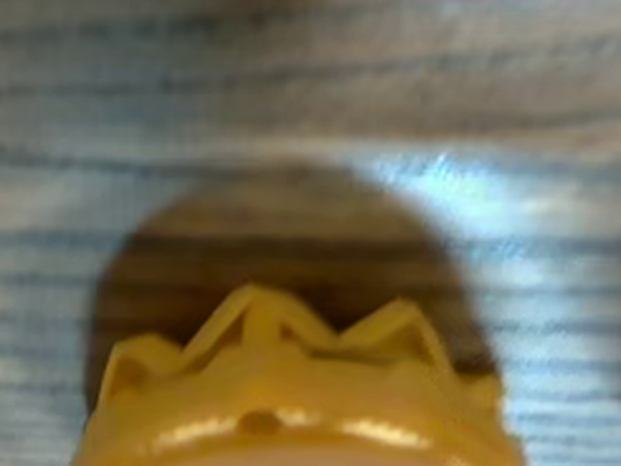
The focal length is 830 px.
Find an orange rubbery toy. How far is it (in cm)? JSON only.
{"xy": [300, 454], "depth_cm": 7.0}
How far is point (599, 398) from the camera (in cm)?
9.6
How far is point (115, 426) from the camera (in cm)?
8.1
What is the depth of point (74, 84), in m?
0.07
